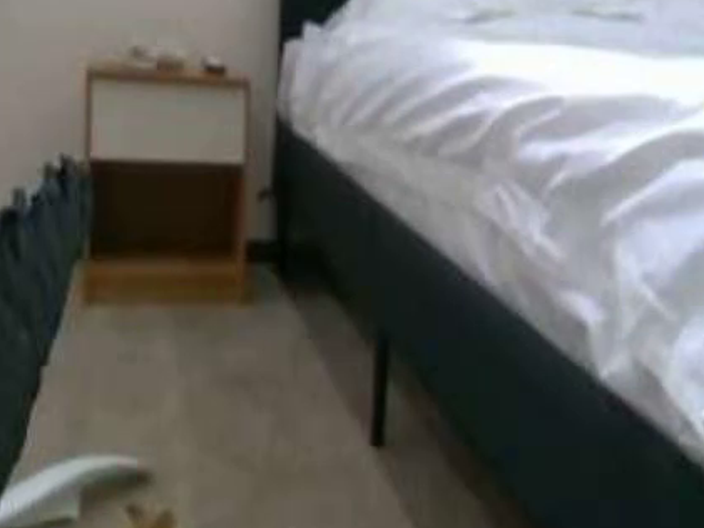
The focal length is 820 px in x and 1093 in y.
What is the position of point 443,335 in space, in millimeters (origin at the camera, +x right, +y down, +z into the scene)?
(128, 73, 1140)

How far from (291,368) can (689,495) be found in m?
1.184

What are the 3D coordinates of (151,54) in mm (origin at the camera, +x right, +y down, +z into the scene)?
(-502, -395, 2011)

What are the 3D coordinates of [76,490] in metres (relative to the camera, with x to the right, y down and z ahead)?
(-0.407, 0.249, 1.216)

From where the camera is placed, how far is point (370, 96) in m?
1.428

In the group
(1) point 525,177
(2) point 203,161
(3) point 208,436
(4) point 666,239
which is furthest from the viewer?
(2) point 203,161

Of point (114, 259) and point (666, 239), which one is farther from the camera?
point (114, 259)

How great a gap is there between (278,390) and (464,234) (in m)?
0.685

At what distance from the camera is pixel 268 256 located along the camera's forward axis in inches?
95.55

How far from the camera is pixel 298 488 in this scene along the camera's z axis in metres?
1.347

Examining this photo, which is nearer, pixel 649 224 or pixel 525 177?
pixel 649 224

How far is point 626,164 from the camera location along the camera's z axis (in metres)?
0.733

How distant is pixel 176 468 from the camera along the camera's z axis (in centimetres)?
136.4

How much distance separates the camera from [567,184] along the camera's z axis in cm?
80.7

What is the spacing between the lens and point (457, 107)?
1.088m

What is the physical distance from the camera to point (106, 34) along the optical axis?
7.219ft

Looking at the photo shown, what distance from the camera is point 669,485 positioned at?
67.0 cm

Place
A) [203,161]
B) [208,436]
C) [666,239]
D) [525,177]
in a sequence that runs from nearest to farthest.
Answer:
[666,239] → [525,177] → [208,436] → [203,161]

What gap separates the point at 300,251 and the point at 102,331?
0.699 m

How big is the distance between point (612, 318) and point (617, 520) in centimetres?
14.5

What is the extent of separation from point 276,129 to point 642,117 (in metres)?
1.631

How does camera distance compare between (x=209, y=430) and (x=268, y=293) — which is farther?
(x=268, y=293)

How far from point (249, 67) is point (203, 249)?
454mm
